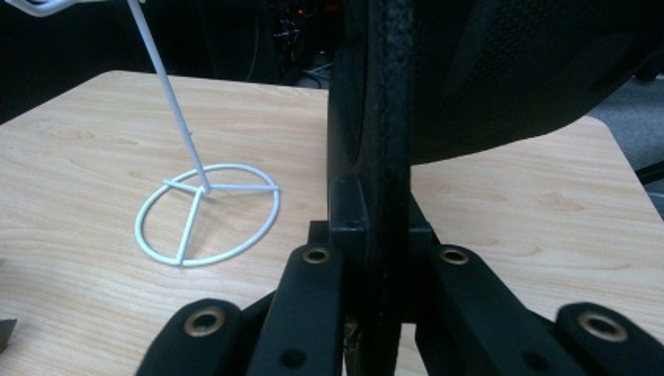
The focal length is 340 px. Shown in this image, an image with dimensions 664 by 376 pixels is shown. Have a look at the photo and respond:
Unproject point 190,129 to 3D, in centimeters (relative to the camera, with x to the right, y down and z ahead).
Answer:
(-19.0, -7.8, 45.6)

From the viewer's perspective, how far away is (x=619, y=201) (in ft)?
1.05

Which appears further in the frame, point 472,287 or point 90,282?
point 90,282

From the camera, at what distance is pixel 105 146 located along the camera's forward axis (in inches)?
16.98

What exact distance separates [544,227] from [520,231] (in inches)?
0.85

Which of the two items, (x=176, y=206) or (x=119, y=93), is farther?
(x=119, y=93)

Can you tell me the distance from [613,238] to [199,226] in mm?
364

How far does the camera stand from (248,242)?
29.8 cm

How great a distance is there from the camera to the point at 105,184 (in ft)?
1.23

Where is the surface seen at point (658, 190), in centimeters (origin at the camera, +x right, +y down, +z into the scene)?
(109.9, 1.0, 113.8)

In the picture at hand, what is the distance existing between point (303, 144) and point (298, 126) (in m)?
0.04

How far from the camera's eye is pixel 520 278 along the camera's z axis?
10.34 inches

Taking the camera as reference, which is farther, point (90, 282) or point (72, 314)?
point (90, 282)

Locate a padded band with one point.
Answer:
(376, 157)

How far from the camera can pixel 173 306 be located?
259 millimetres

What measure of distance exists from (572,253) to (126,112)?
22.51 inches

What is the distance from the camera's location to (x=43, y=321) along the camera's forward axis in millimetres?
254

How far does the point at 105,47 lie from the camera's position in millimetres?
1020
